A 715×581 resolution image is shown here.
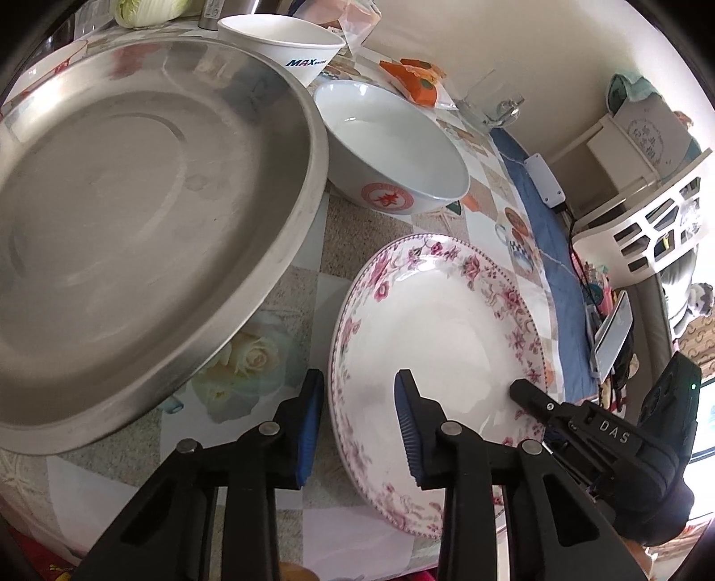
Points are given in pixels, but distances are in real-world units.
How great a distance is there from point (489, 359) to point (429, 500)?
0.362 feet

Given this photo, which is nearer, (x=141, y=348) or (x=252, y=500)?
(x=252, y=500)

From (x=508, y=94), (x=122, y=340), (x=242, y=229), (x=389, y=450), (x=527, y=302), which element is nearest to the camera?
(x=122, y=340)

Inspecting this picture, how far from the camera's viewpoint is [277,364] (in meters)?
0.122

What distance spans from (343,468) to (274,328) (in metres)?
0.077

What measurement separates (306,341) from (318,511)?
3.36 inches

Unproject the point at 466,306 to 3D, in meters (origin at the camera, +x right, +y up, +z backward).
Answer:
(0.079, 0.000, -0.186)

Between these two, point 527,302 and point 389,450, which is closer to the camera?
point 389,450

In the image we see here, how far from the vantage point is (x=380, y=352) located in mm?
145

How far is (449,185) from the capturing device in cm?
16.2

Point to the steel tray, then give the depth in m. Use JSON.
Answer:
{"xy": [147, 213], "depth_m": 0.087}

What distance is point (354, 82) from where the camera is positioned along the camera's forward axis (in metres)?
0.144

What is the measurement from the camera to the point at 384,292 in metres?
0.153

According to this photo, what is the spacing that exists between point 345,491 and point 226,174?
0.162 m

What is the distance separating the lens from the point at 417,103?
0.913ft

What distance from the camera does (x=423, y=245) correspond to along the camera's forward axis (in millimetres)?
159

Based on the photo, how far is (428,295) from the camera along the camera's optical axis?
0.567ft

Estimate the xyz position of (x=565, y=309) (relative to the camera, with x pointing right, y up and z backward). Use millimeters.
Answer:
(291, -4, -299)

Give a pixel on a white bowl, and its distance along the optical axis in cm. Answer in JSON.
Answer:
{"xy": [392, 148], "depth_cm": 18.0}
